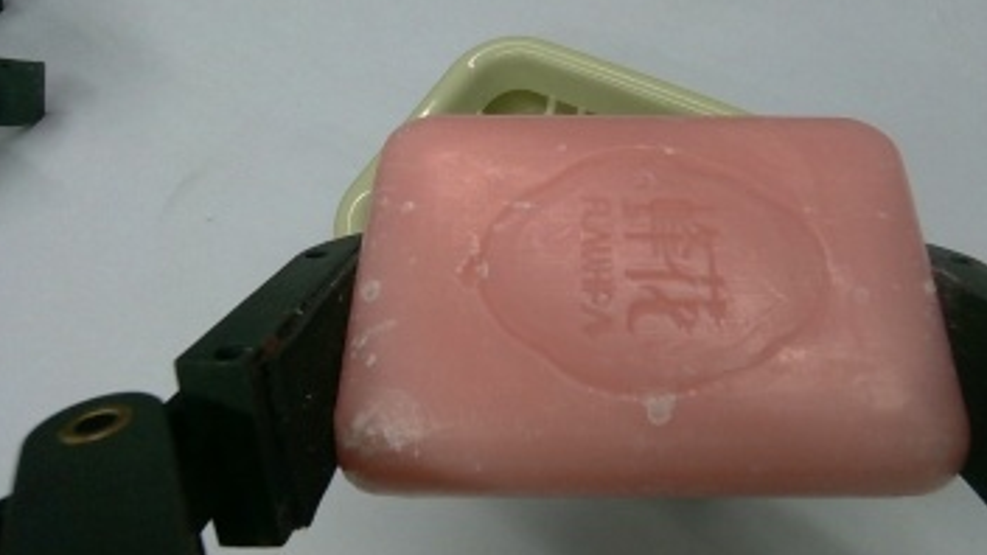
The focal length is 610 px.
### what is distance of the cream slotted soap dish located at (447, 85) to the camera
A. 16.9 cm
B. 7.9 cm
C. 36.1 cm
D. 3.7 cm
A

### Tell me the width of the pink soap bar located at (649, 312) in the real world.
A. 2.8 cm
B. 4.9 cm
B

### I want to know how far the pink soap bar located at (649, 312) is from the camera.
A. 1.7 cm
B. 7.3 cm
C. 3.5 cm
B

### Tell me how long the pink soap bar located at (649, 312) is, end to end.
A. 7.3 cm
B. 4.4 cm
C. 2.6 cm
A

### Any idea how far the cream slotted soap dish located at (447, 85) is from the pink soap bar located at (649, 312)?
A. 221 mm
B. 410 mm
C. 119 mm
C

